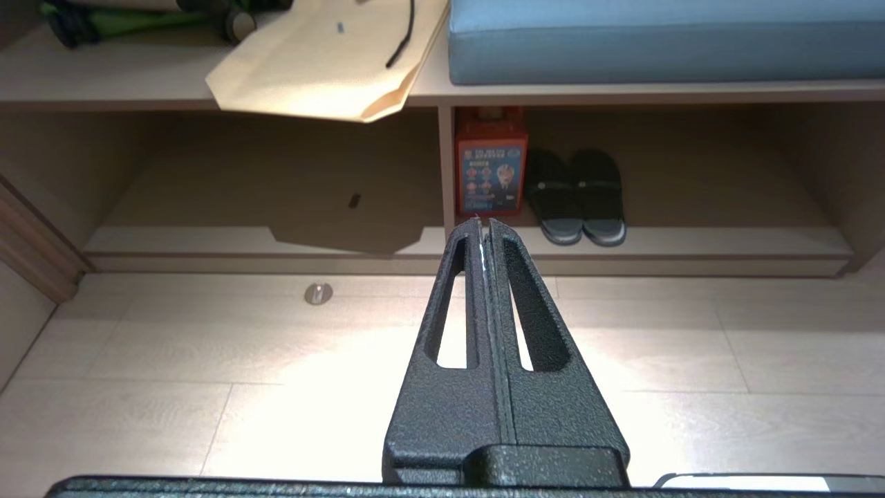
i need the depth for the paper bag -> approximately 27 inches
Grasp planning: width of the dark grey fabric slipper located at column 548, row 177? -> approximately 4 inches
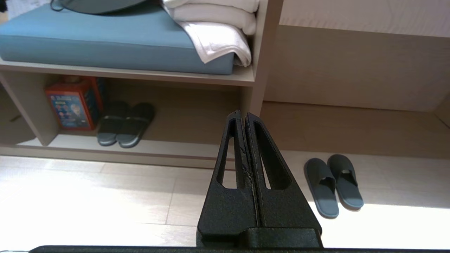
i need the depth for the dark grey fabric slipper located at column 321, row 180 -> approximately 35 inches
